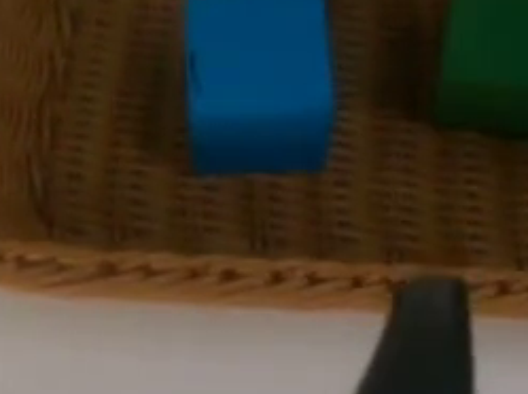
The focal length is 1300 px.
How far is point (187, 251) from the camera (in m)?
0.454
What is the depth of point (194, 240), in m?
0.457
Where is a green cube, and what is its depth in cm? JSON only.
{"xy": [518, 24], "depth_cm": 45.5}
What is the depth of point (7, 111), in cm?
45.5
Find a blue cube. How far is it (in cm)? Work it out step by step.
Pixel: (259, 62)
Opposite edges: (187, 81), (331, 78)
Size in the image = sqrt((331 - 187)^2 + (81 - 78)^2) = 144 px
True size ≈ 4.8 cm
Distance from the camera = focal length * true size / size in the image = 1300 * 4.8 / 144 = 43.3 cm
